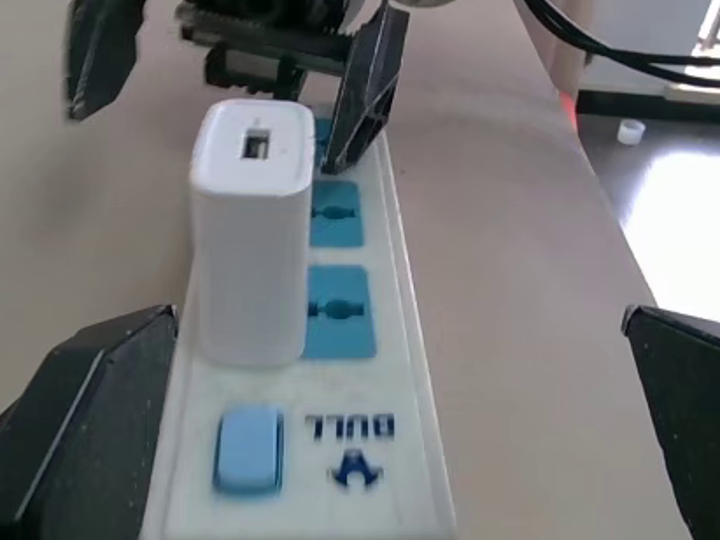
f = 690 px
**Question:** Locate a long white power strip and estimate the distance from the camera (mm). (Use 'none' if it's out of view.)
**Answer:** column 328, row 433, 142 mm

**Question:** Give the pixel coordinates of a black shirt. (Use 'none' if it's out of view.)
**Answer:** none

